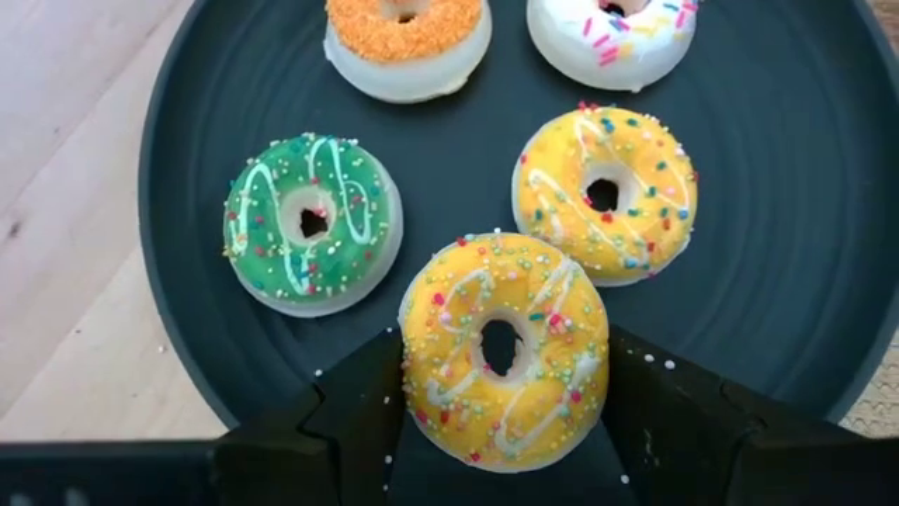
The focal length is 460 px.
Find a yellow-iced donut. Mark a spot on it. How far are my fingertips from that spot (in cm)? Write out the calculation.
Where the fingertips would meet: at (495, 337), depth ≈ 11.0 cm
Yellow-iced donut: at (510, 420), depth ≈ 9.2 cm
Forward = object depth − fingertip depth = 9.2 − 11.0 = -1.8 cm
Right of the fingertips ≈ 0.1 cm
Down from the fingertips ≈ 1.4 cm
Distance = √(forward² + right² + down²) = √((-1.8)² + 0.1² + 1.4²) = 2.3 cm
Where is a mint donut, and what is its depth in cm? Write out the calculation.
Pixel: (313, 208)
Edges: (238, 279), (383, 170)
Size in pixels = √((383 − 238)² + (279 − 170)²) = 181 px
Physical size ≈ 4.8 cm
Depth = focal length × physical size / size in pixels = 460 × 4.8 / 181 = 12.2 cm
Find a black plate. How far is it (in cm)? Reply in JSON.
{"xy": [773, 304], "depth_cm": 12.3}
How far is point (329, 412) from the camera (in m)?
0.07
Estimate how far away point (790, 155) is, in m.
0.13
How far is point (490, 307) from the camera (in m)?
0.10
